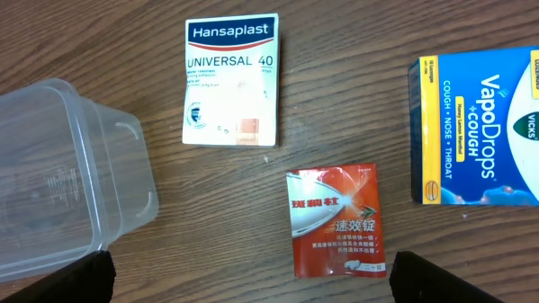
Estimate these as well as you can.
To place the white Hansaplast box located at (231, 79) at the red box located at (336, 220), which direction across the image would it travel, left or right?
Right

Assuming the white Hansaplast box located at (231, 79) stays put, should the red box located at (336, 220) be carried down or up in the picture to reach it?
Up

